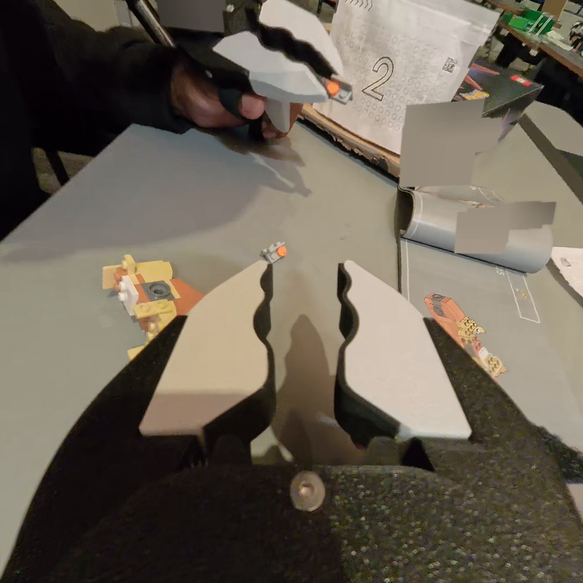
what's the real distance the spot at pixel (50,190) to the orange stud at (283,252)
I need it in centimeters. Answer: 135.7 cm
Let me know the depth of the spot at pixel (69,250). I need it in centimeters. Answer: 20.4 cm
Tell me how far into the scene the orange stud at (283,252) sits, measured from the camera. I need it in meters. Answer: 0.227 m
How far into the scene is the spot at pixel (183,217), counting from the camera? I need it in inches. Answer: 9.5 in
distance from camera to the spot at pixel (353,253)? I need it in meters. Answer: 0.251 m
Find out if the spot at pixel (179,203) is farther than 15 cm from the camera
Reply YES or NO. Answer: YES
